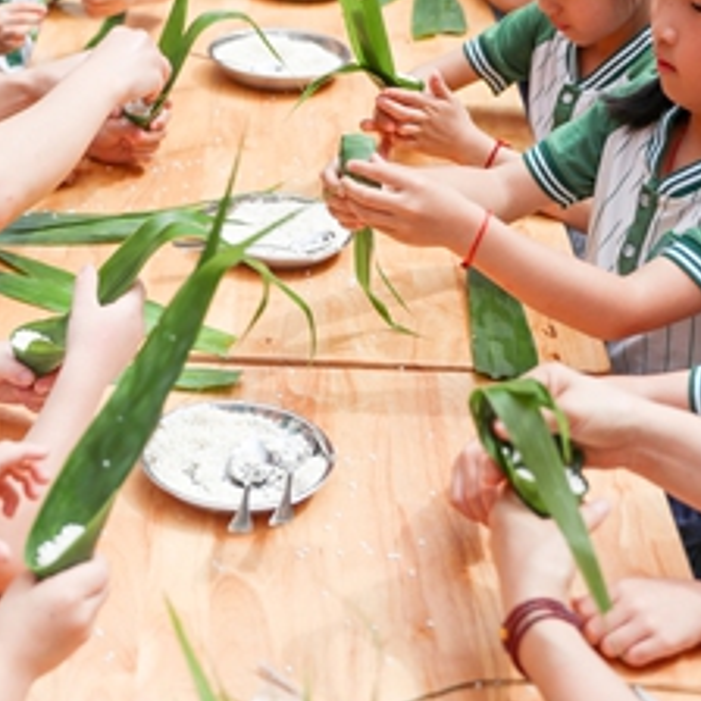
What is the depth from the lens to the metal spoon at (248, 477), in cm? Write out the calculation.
Edges: (248, 440), (248, 532)
Actual size across the view ≈ 9.0 cm
Apparent size = 532 − 440 = 92 px
Focal length ≈ 1550 px
Depth = focal length × actual size ÷ apparent size = 1550 × 9.0 ÷ 92 = 151.6 cm
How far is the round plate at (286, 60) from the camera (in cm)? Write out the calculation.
Edges: (208, 50), (345, 65)
Actual size across the view ≈ 22.4 cm
Apparent size = √((345 − 208)² + (65 − 50)²) = 138 px
Depth = focal length × actual size ÷ apparent size = 1550 × 22.4 ÷ 138 = 251.6 cm
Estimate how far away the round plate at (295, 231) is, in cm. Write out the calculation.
Edges: (225, 221), (347, 244)
Actual size across the view ≈ 15.9 cm
Apparent size = √((347 − 225)² + (244 − 221)²) = 124 px
Depth = focal length × actual size ÷ apparent size = 1550 × 15.9 ÷ 124 = 198.8 cm
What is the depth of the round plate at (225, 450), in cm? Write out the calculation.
Edges: (146, 445), (329, 473)
Actual size across the view ≈ 18.7 cm
Apparent size = √((329 − 146)² + (473 − 445)²) = 185 px
Depth = focal length × actual size ÷ apparent size = 1550 × 18.7 ÷ 185 = 156.7 cm
